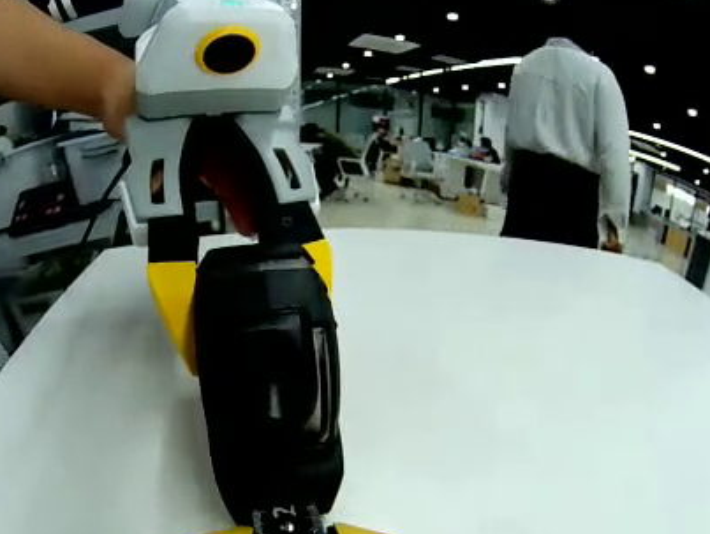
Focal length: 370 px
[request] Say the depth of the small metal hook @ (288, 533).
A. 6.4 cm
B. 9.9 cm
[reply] B
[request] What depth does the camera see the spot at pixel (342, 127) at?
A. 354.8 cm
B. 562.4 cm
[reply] B
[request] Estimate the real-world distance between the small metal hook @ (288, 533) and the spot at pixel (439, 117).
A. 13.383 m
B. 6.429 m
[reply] B
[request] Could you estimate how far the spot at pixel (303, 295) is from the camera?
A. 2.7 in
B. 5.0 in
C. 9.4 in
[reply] B
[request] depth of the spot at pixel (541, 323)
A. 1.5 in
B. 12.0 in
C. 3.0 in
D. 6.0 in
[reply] B
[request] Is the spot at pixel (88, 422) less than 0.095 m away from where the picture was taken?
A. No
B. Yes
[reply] A
